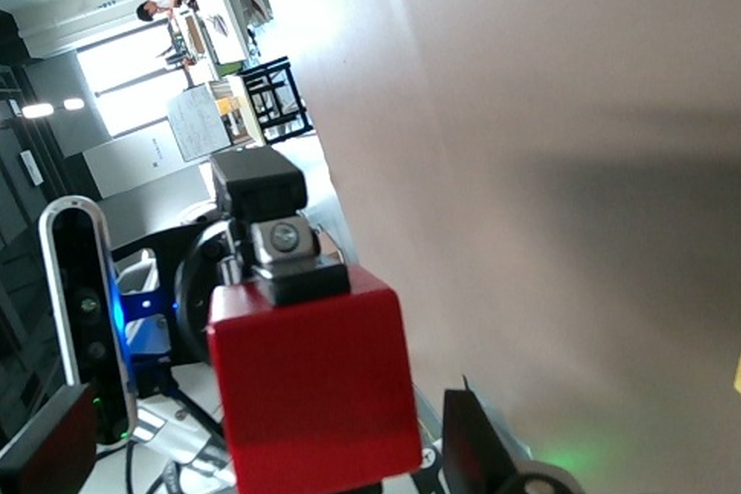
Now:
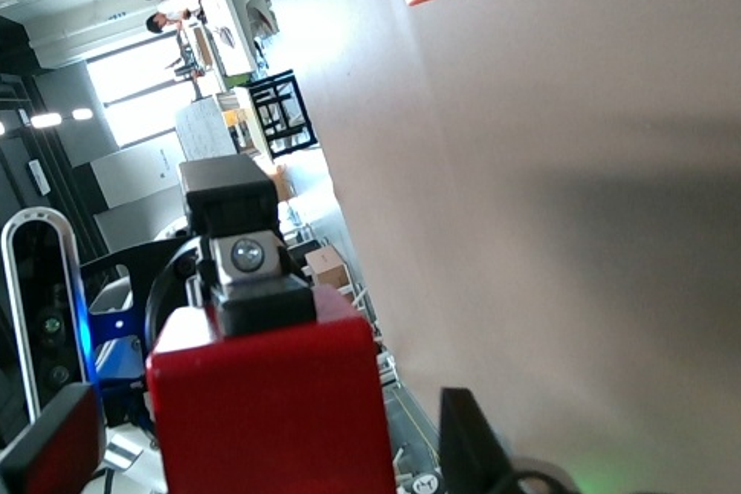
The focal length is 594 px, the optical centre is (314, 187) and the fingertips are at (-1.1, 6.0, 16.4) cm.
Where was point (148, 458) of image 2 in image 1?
[171, 428]
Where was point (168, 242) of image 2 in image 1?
[191, 227]
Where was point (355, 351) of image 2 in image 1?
[385, 317]
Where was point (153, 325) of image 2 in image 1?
[184, 303]
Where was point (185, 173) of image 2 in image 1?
[218, 164]
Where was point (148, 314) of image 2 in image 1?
[179, 293]
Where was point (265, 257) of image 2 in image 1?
[300, 239]
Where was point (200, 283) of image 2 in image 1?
[240, 263]
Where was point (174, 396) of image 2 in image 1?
[231, 357]
